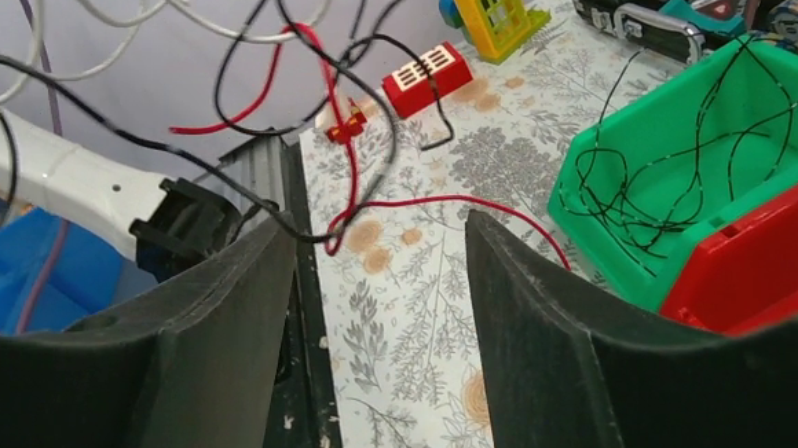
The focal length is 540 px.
the green tray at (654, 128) L-R distance from jaws: Right by 19.2 cm.
camera depth of the green tray: 38.2 cm.
